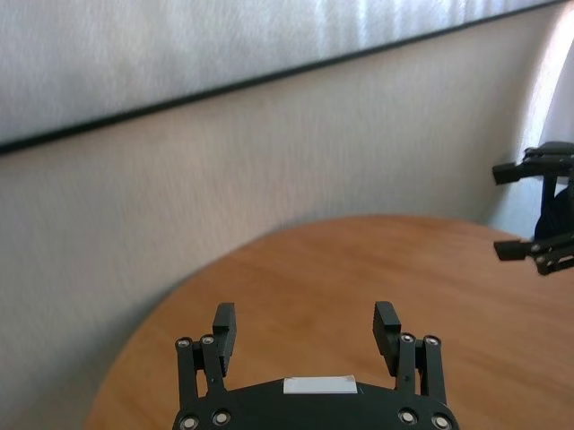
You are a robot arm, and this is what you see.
1. Check the photo: how much farther is the spot at 526,221 than the spot at 419,148? Reply in plain English.
Something like 671mm.
2. Check the photo: how much farther is the spot at 447,57 than the spot at 163,78? Reply in plain English.
Something like 355mm.
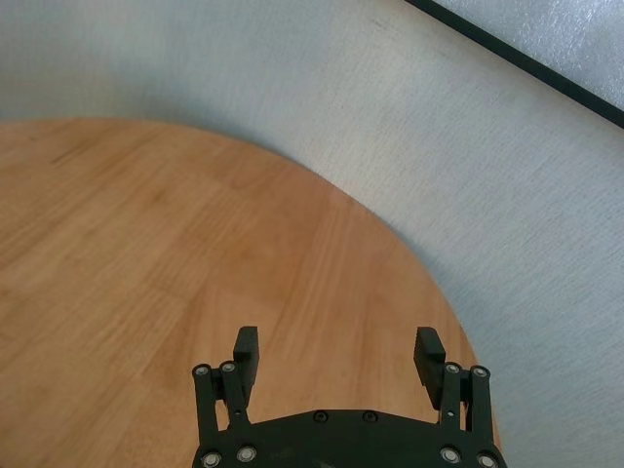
3. Check the photo: how much farther is the spot at 383,136 than the spot at 101,258? Reply in plain English.
Something like 150mm.
4. Check the photo: how much farther is the spot at 509,411 than the spot at 390,188? Reply in plain English.
Something like 79mm.
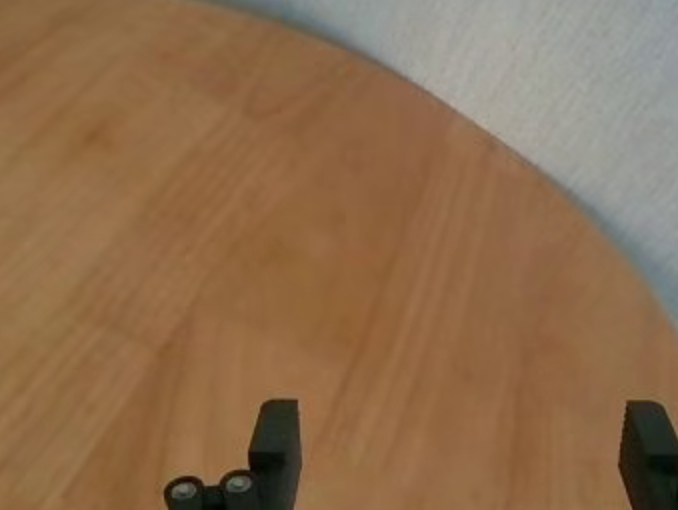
5. Check the photo: how much farther is the spot at 357,241 than the spot at 639,481? Reply in plain English.
Something like 270mm.
6. Check the photo: how much farther is the spot at 253,59 than the spot at 511,405? Reply in plain English.
Something like 120mm.
